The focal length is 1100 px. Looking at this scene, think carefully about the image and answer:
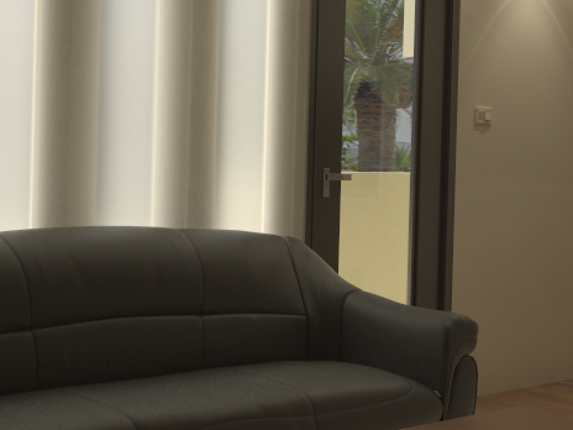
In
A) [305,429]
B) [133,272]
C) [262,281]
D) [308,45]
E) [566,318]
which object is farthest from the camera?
[566,318]

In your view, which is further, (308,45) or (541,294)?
(541,294)

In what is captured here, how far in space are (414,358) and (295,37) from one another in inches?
60.0

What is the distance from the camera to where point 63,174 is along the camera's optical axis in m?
3.98

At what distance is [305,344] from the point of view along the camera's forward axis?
13.9 ft

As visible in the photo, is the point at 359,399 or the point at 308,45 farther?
the point at 308,45

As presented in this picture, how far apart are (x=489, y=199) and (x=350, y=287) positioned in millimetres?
1573

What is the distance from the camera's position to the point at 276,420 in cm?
334

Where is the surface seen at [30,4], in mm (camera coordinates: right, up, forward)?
(-916, 752, 3845)

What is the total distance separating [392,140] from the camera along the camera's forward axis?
17.2ft

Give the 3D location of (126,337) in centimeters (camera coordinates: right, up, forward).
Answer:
(-54, -41, 367)

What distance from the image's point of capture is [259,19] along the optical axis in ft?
14.9

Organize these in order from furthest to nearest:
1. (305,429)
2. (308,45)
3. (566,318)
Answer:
(566,318), (308,45), (305,429)

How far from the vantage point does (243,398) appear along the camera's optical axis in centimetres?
335

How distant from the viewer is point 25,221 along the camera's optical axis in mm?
3889

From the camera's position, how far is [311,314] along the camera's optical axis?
4.25 m

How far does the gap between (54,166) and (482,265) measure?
99.6 inches

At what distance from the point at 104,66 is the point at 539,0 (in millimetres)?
2752

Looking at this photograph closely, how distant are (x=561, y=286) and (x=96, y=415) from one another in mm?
3680

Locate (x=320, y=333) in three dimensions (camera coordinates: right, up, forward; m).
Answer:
(0.13, -0.45, 4.26)

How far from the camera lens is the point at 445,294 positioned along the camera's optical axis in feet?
17.9

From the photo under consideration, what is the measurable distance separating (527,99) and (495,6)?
0.54 metres

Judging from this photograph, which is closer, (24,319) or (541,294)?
(24,319)
